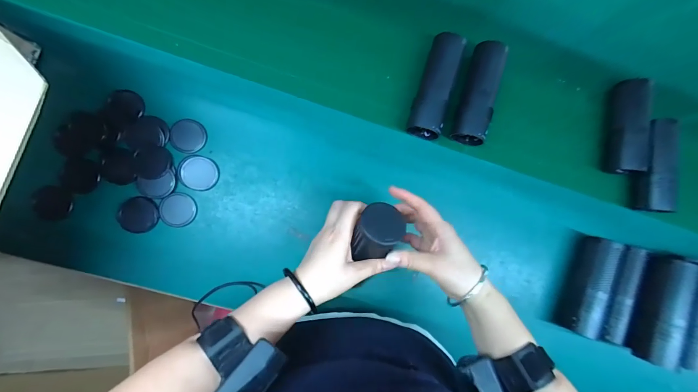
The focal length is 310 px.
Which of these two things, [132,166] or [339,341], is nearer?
[339,341]

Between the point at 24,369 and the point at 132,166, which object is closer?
the point at 132,166

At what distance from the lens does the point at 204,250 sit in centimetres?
48.2

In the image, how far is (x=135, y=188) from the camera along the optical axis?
0.47 metres

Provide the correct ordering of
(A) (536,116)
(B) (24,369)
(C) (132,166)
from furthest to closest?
(B) (24,369) > (A) (536,116) > (C) (132,166)

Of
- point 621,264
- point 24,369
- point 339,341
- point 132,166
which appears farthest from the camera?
point 24,369

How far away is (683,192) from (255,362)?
3.836 ft

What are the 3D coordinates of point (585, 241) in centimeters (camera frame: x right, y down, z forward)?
(41.8, 8.1, 55.4)

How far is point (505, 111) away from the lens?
632 mm

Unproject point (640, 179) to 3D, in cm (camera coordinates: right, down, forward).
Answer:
(52.6, -3.0, 56.5)

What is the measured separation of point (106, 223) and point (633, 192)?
0.88 m

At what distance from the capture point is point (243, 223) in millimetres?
491

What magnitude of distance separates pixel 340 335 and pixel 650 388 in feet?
2.35

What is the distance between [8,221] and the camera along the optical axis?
0.44 meters

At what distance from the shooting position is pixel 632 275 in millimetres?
514

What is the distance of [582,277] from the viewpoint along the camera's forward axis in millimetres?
529

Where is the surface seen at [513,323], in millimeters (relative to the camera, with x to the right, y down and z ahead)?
(174, 135, 331)

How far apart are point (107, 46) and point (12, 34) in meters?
0.10

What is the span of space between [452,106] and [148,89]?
1.592 ft

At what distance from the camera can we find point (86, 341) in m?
1.03

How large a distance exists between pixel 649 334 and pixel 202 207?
2.378ft

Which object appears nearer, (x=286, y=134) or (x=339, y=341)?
(x=339, y=341)

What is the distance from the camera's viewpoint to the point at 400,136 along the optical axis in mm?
523
